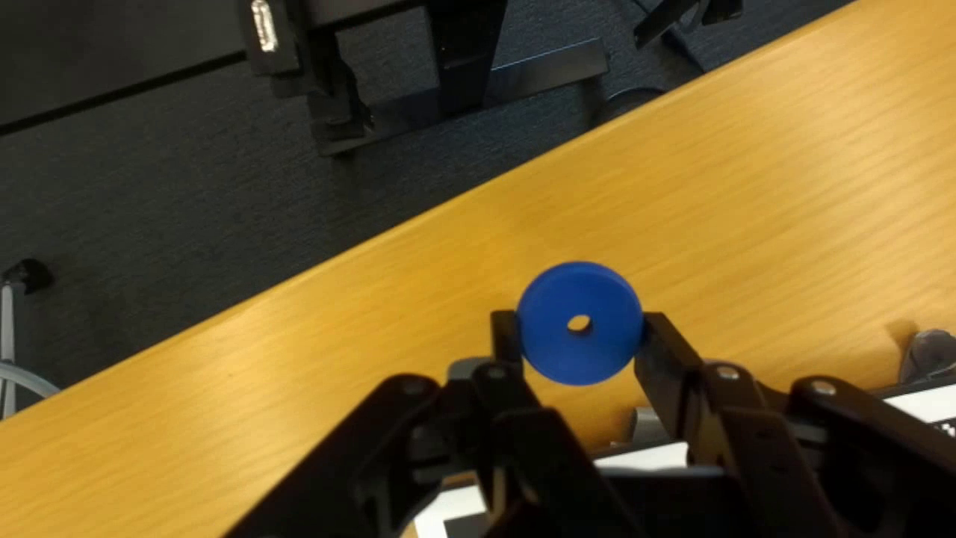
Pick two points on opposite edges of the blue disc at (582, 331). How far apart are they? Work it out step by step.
True span ≈ 3.7 cm
Edge pixels: (575, 262), (588, 384)
Span in the image = √((588 − 575)² + (384 − 262)²) = 123 px
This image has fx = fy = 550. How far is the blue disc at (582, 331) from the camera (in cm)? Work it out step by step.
Depth = focal length × true span ÷ span in the image = 550 × 3.7 ÷ 123 = 16.5 cm
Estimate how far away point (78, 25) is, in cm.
24.7
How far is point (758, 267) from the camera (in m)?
0.212
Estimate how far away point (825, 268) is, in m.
0.214
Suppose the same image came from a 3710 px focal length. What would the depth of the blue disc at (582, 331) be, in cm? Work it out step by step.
Depth = focal length × true span ÷ span in the image = 3710 × 3.7 ÷ 123 = 111.6 cm
